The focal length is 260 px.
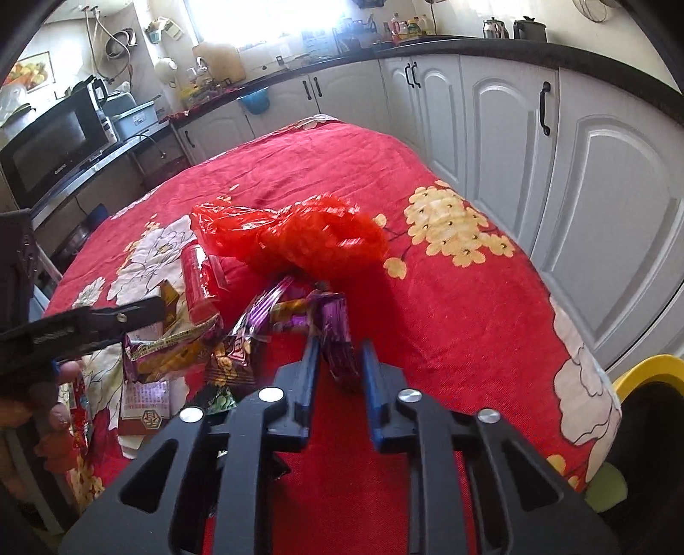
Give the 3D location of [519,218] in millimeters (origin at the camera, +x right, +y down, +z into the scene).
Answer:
(519, -181, 613)

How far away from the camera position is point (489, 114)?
544 mm

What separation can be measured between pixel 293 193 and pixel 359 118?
4.596ft

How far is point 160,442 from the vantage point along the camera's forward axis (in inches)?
1.97

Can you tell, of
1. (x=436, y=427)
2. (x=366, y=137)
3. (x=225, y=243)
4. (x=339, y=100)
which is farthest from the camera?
(x=339, y=100)

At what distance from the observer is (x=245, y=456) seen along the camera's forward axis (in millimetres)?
51

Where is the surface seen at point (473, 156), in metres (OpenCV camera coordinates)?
(0.458, -0.426, 0.744)

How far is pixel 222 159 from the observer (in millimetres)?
493

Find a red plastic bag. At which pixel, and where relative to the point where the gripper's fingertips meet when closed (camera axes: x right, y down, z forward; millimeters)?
(295,235), offset (-25, -61, 10)

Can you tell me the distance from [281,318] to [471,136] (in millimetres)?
887

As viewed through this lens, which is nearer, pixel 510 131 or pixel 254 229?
pixel 254 229

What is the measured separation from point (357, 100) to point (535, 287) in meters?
1.555

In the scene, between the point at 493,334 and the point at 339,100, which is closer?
the point at 493,334

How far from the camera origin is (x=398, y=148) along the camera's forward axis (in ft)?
0.885

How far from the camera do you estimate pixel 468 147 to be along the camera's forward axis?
0.741 meters

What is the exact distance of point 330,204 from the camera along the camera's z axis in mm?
144

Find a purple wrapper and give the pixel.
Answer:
(338, 328)

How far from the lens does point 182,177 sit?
471mm

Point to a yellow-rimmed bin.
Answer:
[641,375]

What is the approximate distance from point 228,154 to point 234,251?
0.473m
